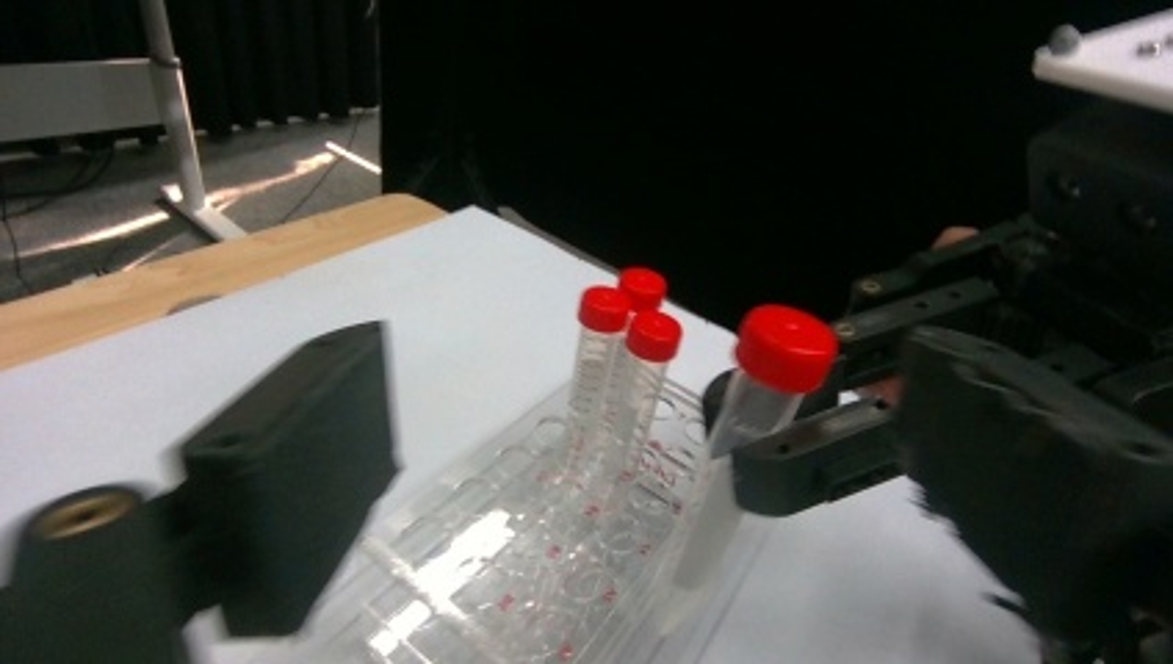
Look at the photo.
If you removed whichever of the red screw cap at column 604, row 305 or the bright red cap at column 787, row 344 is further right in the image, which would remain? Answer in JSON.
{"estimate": "the red screw cap"}
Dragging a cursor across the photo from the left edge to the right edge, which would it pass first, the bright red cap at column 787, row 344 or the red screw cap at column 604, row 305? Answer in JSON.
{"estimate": "the red screw cap"}
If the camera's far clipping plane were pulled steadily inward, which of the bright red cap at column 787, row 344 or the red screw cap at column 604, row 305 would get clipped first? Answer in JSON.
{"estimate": "the red screw cap"}
